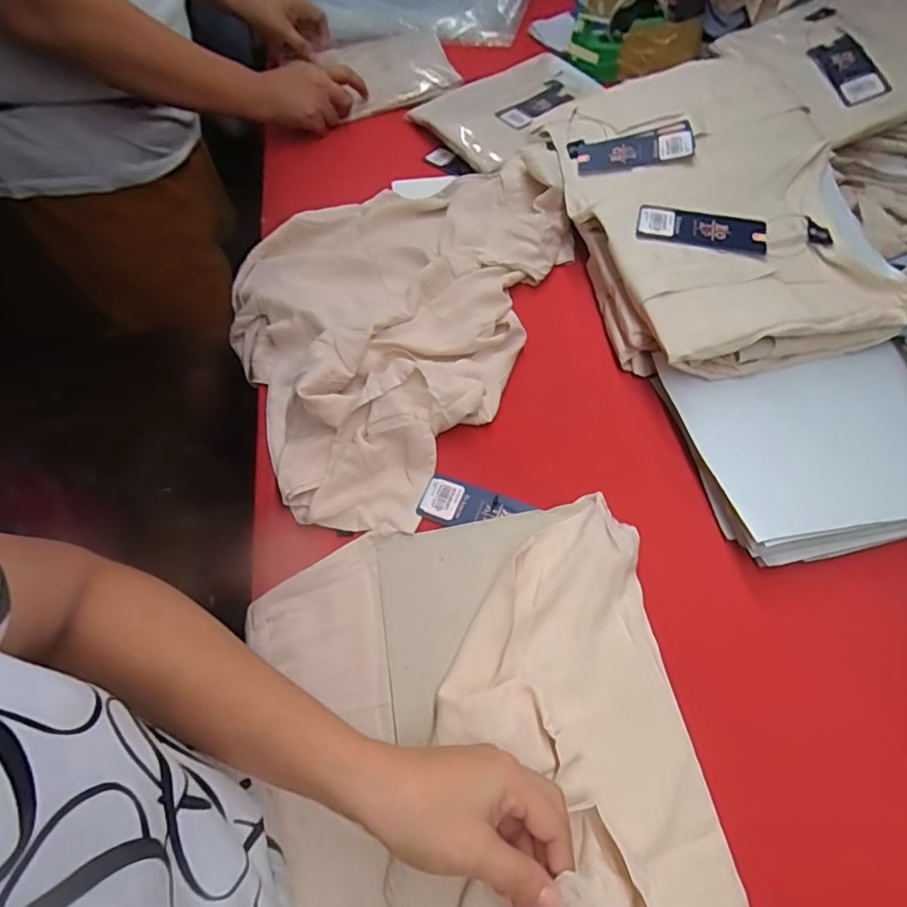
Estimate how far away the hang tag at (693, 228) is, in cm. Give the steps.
Opposite edges: (636, 220), (766, 240)
True span ≈ 12.9 cm
Span in the image = sqrt((766 - 636)^2 + (240 - 220)^2) = 132 px
Focal length ≈ 520 px
Depth = focal length * true span / span in the image = 520 * 12.9 / 132 = 50.8 cm
